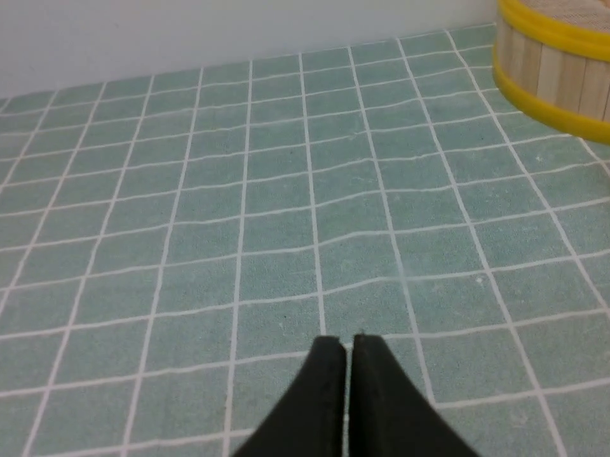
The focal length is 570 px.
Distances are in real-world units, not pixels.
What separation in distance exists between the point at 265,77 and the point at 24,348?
320 mm

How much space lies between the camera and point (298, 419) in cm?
8.2

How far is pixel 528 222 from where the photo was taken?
1.110 ft

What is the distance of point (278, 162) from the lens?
430 millimetres

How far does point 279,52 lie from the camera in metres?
0.57

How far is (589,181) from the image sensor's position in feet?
1.17

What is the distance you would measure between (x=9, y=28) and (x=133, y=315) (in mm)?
354

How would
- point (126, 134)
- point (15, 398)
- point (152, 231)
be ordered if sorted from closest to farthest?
point (15, 398) → point (152, 231) → point (126, 134)

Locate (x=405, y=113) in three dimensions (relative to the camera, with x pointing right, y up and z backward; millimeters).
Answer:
(80, 92, -455)

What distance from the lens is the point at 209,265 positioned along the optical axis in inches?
13.94

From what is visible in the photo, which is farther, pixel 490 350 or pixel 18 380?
pixel 18 380

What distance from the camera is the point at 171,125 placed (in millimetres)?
496

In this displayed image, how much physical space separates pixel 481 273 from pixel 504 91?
0.649 feet

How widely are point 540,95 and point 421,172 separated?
107 millimetres

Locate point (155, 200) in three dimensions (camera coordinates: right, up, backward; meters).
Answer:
(-0.105, 0.020, -0.415)

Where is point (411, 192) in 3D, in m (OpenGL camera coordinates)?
(0.071, 0.024, -0.379)

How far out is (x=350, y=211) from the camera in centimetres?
37.1

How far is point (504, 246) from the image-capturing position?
0.33 metres

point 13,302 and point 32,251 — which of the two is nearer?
point 13,302

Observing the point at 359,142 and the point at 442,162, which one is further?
the point at 359,142

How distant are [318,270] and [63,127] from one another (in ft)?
1.01

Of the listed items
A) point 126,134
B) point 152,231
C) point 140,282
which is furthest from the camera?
point 126,134

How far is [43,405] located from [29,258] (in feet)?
0.41
